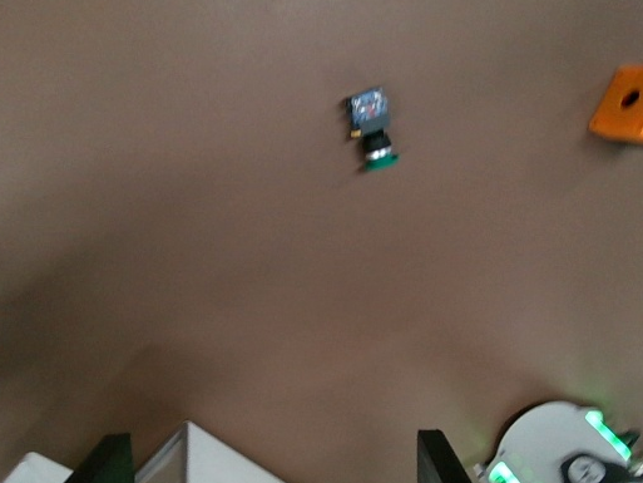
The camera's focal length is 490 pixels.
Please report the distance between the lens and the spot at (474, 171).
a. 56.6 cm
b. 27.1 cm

a

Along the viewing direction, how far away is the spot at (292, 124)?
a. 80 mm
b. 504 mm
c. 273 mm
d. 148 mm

b

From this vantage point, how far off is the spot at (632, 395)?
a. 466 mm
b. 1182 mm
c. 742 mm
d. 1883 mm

c

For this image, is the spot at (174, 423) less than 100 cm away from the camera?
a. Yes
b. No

a

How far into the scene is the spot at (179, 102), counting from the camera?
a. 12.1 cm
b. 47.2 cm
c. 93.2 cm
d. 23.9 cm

b

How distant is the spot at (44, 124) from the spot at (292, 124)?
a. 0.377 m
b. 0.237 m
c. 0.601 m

b

